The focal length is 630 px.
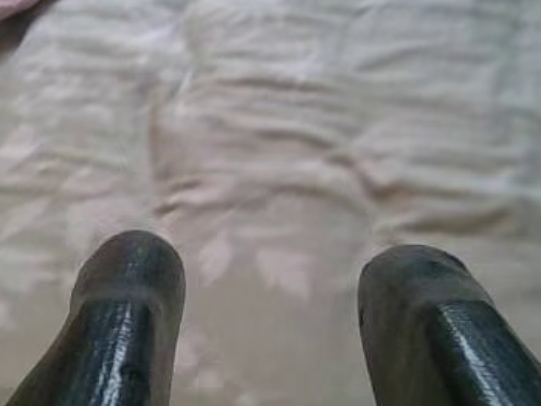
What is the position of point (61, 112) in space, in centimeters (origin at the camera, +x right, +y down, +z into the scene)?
(-14.9, -6.4, 42.9)

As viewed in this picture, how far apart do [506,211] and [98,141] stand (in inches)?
10.70

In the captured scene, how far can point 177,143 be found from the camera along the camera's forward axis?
0.42 meters

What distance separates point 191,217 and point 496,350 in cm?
32.0

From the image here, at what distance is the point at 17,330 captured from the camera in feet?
1.03

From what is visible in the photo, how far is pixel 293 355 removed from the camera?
322 millimetres

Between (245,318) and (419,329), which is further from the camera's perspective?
(245,318)

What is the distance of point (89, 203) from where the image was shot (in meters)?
0.38

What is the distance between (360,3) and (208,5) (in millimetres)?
133

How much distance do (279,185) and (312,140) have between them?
51 mm

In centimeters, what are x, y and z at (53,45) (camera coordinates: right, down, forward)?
(-17.0, -12.2, 47.7)

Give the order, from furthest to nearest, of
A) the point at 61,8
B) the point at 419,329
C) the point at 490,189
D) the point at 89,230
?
the point at 61,8, the point at 490,189, the point at 89,230, the point at 419,329

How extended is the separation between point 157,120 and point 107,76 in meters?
0.06

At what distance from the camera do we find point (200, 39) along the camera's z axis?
503 millimetres

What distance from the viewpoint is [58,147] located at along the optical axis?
40.6cm

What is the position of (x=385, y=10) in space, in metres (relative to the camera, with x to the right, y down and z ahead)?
(0.098, -0.167, 0.556)

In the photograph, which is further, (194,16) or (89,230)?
(194,16)

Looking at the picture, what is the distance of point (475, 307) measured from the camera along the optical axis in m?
0.07

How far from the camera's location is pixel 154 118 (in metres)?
0.44

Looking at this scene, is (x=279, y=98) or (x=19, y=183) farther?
(x=279, y=98)

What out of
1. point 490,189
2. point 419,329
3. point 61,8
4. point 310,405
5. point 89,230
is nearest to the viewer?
point 419,329

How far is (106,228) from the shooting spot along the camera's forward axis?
0.37 m

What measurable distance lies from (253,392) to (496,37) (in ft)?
1.27
